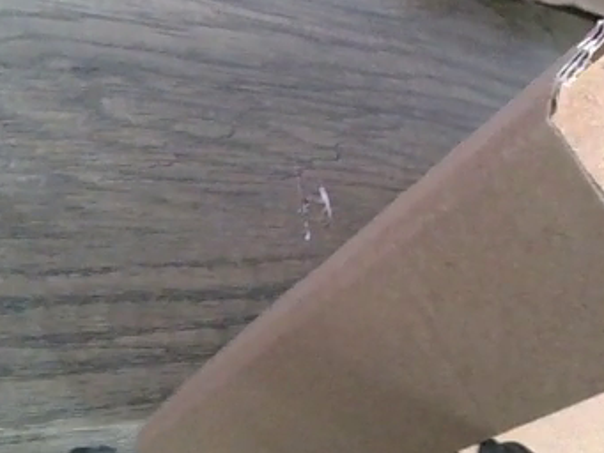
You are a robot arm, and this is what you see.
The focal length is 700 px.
Prompt: which of the spot at (x=165, y=52) and the spot at (x=39, y=319) does the camera see from farther away
Reply in plain English.
Response: Probably the spot at (x=165, y=52).

Prompt: Work out how far the spot at (x=424, y=114) is from the camera's viewpoint. In millimeters, please. Reply in plain English.
Response: Approximately 303 mm.

Prompt: Tell me the distance from the camera to the spot at (x=461, y=397). In millimeters, please. Reply in plain English.
Response: Depth: 102 mm.

Prompt: Please report the distance between the lens and the spot at (x=580, y=239). In millimeters, please. Reply in plain English.
Response: Roughly 85 mm.

Prompt: From this vantage point, how far off is the spot at (x=48, y=345) in millimeters? Reply in plain English.
Response: Somewhere near 186 mm.

Prompt: How far does the camera sit from the spot at (x=124, y=87) in millimeters? Reply in plain English.
Response: Maybe 226 mm.

